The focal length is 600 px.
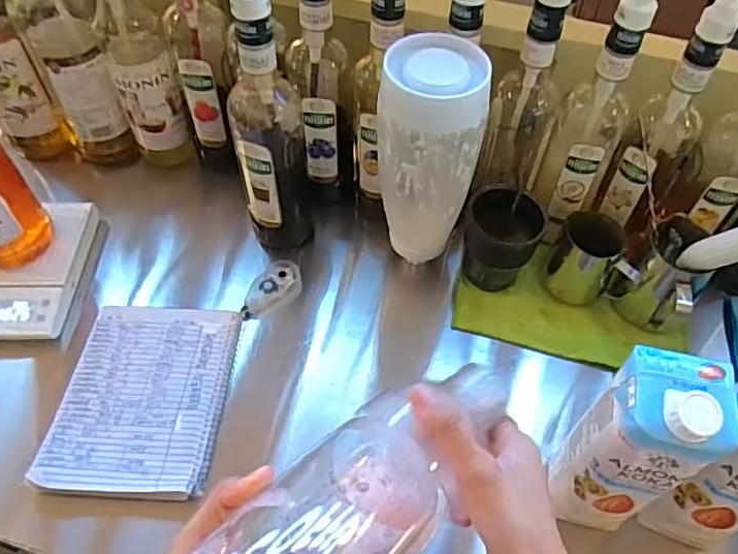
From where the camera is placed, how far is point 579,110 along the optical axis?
63.0 centimetres

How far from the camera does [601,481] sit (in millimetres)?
453

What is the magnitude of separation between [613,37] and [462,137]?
17.5 centimetres

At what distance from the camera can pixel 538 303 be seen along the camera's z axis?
702 mm

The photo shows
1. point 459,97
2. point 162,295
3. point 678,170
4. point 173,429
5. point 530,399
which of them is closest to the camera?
point 459,97

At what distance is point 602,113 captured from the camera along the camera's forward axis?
61.8 cm

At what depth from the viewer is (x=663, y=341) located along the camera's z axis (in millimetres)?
653

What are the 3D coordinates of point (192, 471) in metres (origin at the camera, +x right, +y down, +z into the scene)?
(-0.164, 0.182, 0.574)

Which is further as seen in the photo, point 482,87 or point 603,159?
point 603,159

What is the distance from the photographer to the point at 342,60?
652 mm

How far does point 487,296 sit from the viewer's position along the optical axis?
69.6 cm

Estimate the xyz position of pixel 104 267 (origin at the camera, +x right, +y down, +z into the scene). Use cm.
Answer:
(-48.1, -1.8, 113.5)

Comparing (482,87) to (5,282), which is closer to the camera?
(482,87)

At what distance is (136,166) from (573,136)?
576 mm

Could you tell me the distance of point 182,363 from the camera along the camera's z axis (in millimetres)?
636

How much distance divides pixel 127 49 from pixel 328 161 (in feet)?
0.841

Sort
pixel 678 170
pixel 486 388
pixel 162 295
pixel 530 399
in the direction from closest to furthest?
pixel 486 388 < pixel 678 170 < pixel 162 295 < pixel 530 399

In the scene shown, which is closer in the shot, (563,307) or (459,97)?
(459,97)

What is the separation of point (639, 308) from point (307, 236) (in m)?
0.406

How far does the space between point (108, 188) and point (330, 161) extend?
1.124 feet

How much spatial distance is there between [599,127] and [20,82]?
667mm

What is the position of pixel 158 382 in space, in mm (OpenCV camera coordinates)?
(-212, 107, 624)

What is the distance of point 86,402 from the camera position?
2.003ft
